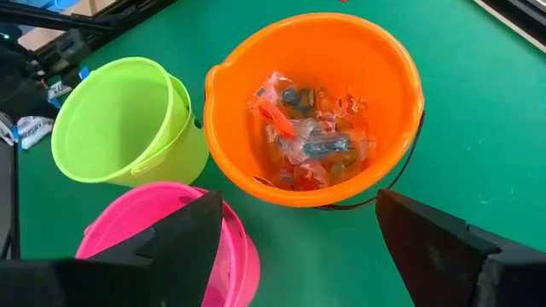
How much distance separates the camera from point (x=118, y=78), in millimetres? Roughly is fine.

328 millimetres.

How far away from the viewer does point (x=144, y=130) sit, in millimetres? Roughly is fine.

376 millimetres.

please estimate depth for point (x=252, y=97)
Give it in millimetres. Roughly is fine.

272 millimetres.

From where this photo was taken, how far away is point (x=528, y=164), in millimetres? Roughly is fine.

278 millimetres.

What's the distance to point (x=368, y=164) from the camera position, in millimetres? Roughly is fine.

233 millimetres.

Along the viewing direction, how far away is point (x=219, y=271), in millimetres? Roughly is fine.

305 millimetres.

